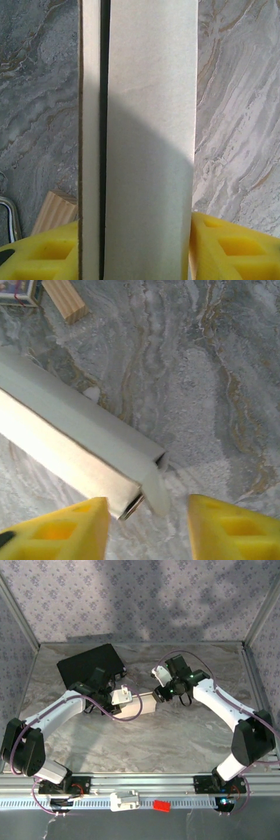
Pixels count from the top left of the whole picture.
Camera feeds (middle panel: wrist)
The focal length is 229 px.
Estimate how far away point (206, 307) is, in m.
0.256
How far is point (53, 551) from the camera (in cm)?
5.9
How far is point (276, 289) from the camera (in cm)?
25.0
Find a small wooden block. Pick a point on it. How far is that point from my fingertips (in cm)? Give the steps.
Where the fingertips would meet: at (148, 506), depth ≈ 9.3 cm
Small wooden block: at (63, 300), depth ≈ 26.1 cm
Forward = object depth - fingertip depth = 26.1 - 9.3 = 16.8 cm
Right of the fingertips ≈ -9.7 cm
Down from the fingertips ≈ -17.4 cm
Straight-line distance = sqrt(forward^2 + right^2 + down^2) = sqrt(16.8^2 + (-9.7)^2 + (-17.4)^2) = 26.1 cm
